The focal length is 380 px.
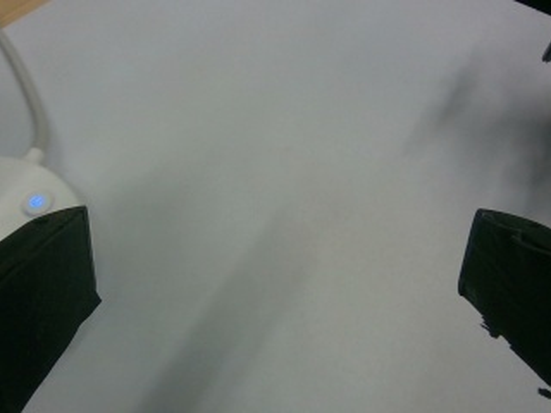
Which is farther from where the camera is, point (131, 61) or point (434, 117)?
point (434, 117)

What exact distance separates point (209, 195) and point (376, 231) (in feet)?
0.38

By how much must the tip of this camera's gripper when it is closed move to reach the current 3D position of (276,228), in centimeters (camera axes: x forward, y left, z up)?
(13.0, -0.1, -0.6)

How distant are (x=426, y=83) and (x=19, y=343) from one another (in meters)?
0.35

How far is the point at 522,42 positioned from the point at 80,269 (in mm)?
457

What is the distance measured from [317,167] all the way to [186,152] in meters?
0.09

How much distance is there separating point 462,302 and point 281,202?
129mm

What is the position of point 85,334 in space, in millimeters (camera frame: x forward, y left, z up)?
(190, 102, -69)

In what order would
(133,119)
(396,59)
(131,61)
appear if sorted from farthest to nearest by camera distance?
(396,59) > (131,61) > (133,119)

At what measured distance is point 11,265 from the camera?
0.200 feet

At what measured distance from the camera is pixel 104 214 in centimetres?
22.4

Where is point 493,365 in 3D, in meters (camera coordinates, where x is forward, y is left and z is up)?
(0.229, -0.126, -0.093)

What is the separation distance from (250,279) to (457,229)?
151 mm

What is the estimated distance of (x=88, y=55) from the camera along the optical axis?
0.28 m

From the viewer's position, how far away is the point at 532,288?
0.244ft

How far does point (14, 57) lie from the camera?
0.26 m

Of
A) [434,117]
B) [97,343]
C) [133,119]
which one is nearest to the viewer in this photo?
[97,343]

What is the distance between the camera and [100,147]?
246 millimetres

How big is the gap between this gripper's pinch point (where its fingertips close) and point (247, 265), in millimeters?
119

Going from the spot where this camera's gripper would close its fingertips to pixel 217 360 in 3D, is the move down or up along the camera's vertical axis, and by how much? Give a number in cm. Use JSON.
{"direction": "down", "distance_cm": 7.6}

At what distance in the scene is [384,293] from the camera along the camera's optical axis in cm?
23.7

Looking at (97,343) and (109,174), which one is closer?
(97,343)

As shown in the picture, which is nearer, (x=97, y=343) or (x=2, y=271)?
(x=2, y=271)

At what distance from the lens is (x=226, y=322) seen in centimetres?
20.9

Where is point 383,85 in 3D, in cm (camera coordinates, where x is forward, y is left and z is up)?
(32.8, -9.1, 10.4)

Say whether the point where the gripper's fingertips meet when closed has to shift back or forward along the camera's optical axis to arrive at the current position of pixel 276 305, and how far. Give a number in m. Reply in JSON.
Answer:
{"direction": "forward", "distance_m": 0.106}

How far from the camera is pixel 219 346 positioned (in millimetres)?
202
